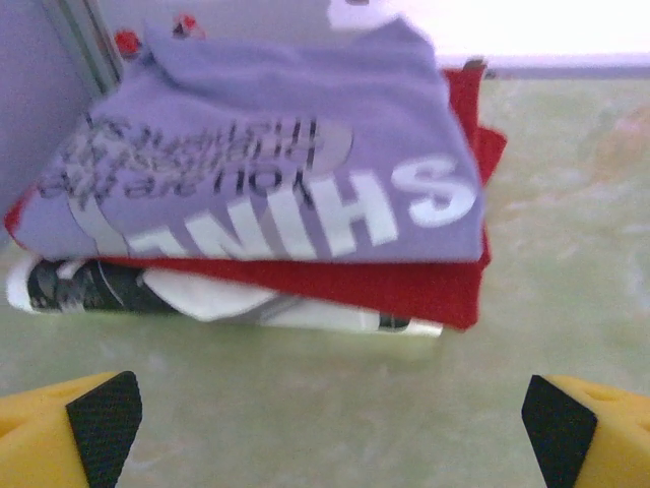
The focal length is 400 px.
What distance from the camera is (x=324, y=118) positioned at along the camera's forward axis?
7.53 inches

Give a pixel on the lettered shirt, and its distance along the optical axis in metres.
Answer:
(274,153), 0.172 metres

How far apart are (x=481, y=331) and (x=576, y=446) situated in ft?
0.453

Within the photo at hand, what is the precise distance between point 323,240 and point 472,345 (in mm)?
104

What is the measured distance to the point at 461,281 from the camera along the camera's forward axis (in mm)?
164

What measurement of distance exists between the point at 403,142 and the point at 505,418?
13.2cm

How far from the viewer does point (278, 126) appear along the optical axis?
18.9 centimetres

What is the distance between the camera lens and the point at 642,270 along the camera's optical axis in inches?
9.08

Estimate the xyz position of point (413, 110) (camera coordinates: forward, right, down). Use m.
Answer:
(0.190, 0.043, -0.064)

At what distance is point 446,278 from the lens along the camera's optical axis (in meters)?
0.164

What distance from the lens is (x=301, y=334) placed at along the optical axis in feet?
0.695

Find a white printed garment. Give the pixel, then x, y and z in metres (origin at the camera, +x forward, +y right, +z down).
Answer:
[234, 305], at (0.197, -0.045, 0.030)

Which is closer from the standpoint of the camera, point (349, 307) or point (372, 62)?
point (349, 307)

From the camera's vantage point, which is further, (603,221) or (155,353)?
(603,221)

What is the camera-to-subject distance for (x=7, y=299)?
23.5cm

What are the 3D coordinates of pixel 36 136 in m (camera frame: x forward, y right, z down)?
(0.368, -0.269, -0.100)

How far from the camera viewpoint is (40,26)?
1.212ft

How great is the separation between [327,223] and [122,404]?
0.093m

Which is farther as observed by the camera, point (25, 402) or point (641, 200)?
point (641, 200)
